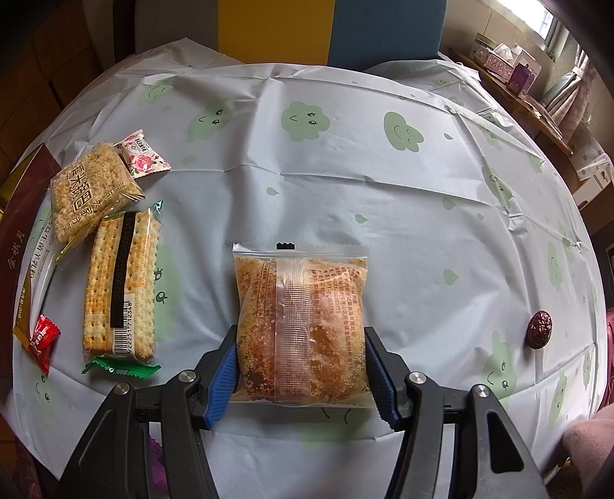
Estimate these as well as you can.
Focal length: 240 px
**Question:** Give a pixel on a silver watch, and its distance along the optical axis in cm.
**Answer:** Not in this picture.

**Question:** Where in the image do you see the tablecloth, and how far from the camera (in cm)?
**Answer:** column 383, row 215, 15 cm

**Question:** At which pixel can you see a small floral sweet, and how far away, in cm?
**Answer:** column 141, row 159, 14 cm

